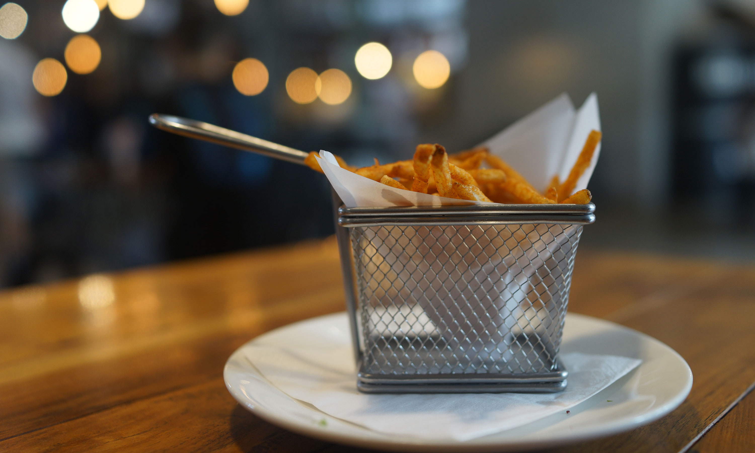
Tip to tip, the fry basket at pixel x=445, y=285 measures about 19.7 cm.
For the french fry at pixel x=580, y=164 versus the white napkin at pixel x=425, y=410, the deeper object is the french fry.
At full length, the basket rim at pixel x=466, y=214 measures close to 10.1 cm.
Looking through the camera, the basket rim at pixel x=466, y=214 is about 26.1 cm away.
Side to side, the width of the fry basket at pixel x=445, y=285 is about 8.7 cm.
The distance from the white napkin at pixel x=425, y=410 to the basket rim at pixel x=466, y=214 is 7.7 cm.
